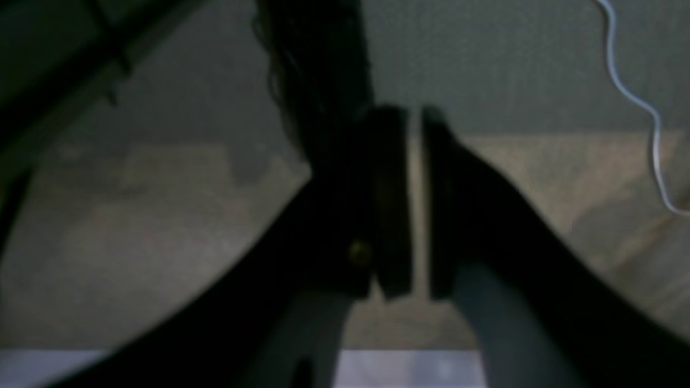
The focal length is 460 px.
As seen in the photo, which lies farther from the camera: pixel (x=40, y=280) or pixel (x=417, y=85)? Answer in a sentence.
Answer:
Of pixel (x=40, y=280) and pixel (x=417, y=85), the more remote from the camera is pixel (x=40, y=280).
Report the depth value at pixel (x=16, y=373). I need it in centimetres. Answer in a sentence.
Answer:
The camera depth at pixel (x=16, y=373) is 119.4cm.
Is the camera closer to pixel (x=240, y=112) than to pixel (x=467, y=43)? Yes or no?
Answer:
No.
